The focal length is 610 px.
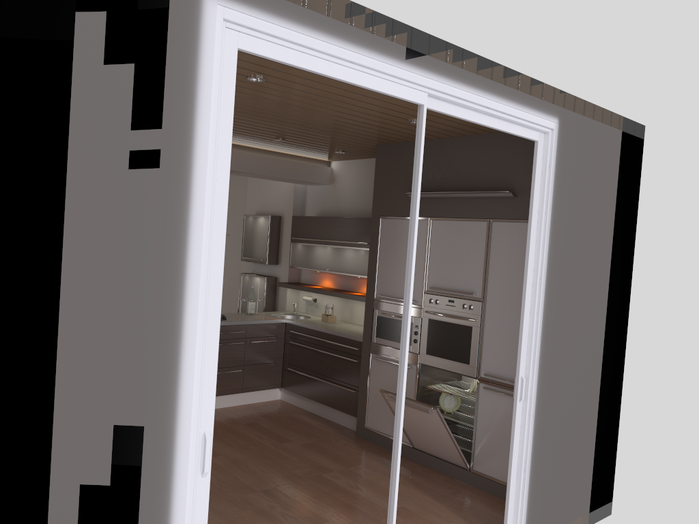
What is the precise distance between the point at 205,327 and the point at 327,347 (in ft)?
12.9

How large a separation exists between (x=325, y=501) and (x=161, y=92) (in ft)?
10.3

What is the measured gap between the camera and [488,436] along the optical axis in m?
4.55

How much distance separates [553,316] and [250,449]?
9.08ft

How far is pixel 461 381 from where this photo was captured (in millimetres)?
5410

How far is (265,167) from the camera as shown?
6.35 m

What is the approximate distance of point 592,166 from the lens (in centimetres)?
396

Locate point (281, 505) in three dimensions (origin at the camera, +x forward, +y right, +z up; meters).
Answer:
(4.07, -0.46, -1.64)

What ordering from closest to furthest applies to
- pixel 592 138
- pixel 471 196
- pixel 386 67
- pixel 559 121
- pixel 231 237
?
pixel 386 67, pixel 559 121, pixel 592 138, pixel 471 196, pixel 231 237

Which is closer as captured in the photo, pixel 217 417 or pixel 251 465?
pixel 251 465

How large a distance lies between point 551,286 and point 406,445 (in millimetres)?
2147

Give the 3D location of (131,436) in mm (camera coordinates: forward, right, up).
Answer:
(2024, -729, -583)

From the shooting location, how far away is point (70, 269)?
1857mm

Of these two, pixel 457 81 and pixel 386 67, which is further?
pixel 457 81

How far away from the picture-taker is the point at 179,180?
207 centimetres

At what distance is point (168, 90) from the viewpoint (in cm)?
202

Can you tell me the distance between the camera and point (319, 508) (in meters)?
4.06

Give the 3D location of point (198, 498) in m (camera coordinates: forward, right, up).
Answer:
(2.24, -0.56, -0.88)

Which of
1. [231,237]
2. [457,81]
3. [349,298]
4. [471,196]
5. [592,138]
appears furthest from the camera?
[231,237]

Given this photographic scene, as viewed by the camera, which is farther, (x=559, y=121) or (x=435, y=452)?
(x=435, y=452)

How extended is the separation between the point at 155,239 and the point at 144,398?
538 millimetres

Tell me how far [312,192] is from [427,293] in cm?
264

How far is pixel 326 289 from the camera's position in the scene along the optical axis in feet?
21.6
